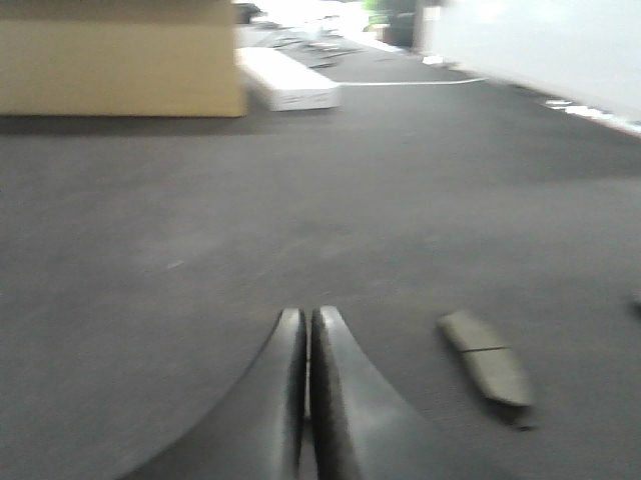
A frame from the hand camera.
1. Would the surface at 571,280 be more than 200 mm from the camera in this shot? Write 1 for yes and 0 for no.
1
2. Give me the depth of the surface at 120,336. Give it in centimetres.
Looks like 38.4 cm.
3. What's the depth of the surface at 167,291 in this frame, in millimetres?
It's about 440 mm away.
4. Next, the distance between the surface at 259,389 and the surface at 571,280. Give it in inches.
Around 18.9 in, point to point.
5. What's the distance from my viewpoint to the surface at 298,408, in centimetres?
About 8.7 cm from the camera.
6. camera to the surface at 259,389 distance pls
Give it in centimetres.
8.8 cm, roughly.
